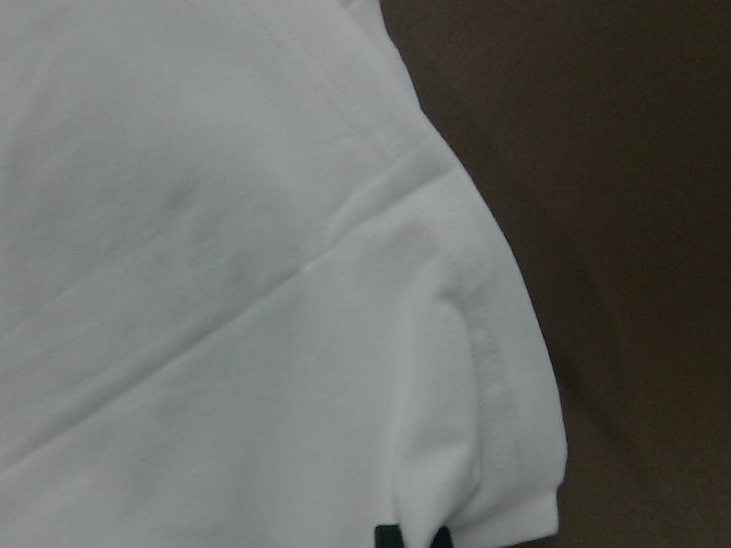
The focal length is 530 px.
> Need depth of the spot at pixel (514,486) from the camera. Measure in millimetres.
Approx. 158 mm.
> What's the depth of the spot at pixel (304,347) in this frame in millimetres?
Approx. 175 mm.
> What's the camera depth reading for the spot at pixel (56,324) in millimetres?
Approx. 179 mm.
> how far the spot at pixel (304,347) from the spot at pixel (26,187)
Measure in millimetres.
Approx. 111 mm.
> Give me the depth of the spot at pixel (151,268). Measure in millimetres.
Approx. 179 mm.
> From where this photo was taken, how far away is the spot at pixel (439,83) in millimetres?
Approx. 183 mm.
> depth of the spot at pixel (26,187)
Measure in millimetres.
Approx. 182 mm.
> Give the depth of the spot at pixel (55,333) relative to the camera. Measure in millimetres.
Approx. 179 mm.
